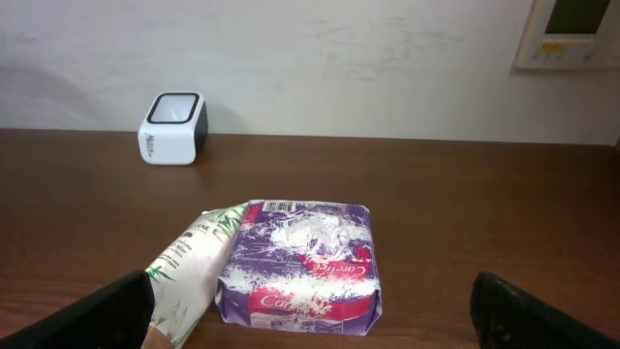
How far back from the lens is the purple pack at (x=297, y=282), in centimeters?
24.1 centimeters.
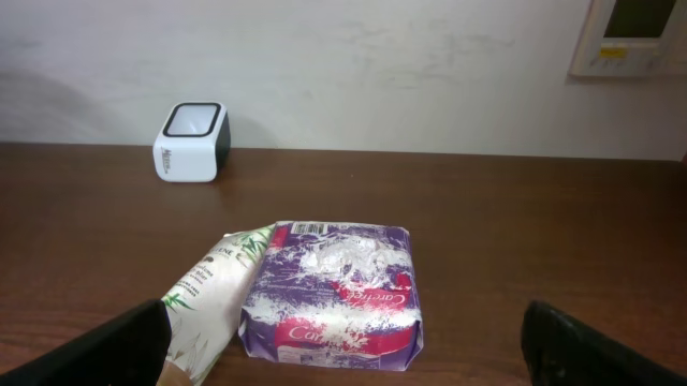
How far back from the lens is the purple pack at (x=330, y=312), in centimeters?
24.1 centimeters.
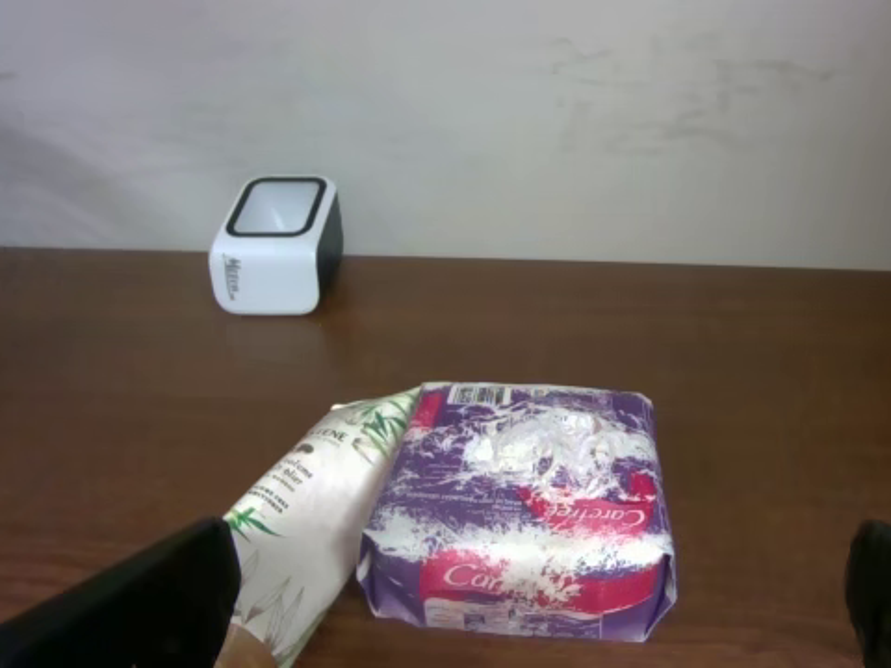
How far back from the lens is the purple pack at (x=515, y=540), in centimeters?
24.1 centimeters.
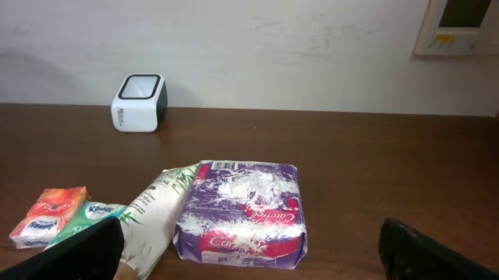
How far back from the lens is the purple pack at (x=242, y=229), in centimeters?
23.9 centimeters.
